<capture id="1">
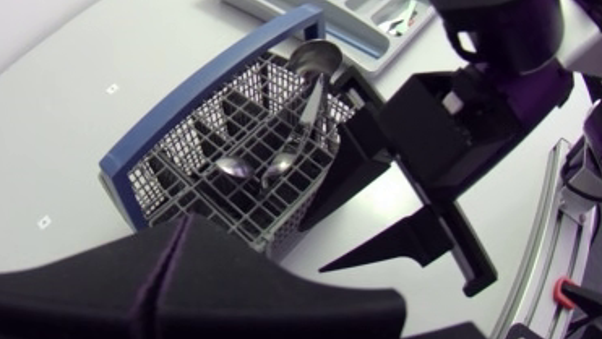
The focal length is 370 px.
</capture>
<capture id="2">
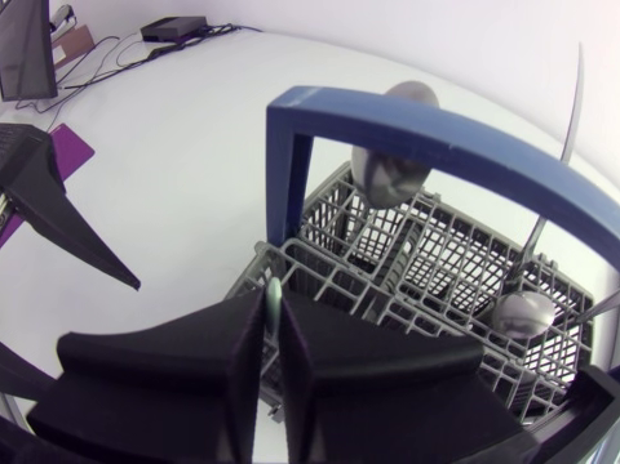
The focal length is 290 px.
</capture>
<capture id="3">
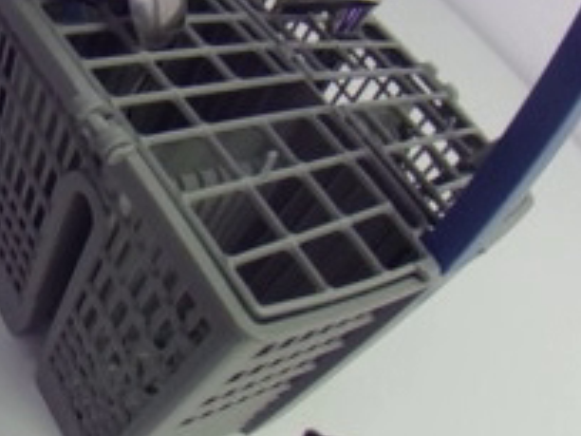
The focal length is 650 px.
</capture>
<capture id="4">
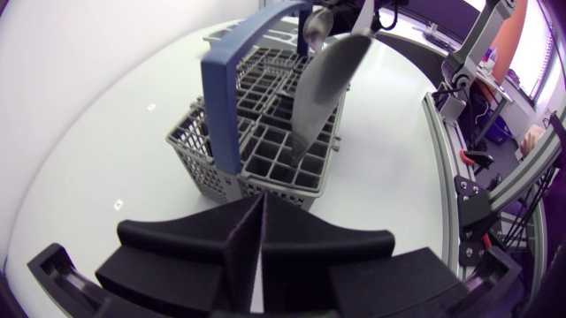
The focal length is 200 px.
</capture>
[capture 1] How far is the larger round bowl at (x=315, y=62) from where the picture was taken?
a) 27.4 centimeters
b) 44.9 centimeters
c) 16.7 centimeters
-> a
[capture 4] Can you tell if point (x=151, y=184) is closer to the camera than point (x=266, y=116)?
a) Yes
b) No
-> b
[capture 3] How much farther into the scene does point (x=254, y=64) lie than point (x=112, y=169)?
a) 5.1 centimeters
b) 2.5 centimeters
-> a
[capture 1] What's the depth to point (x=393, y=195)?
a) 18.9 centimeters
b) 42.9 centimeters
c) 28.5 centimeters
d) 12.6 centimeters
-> b
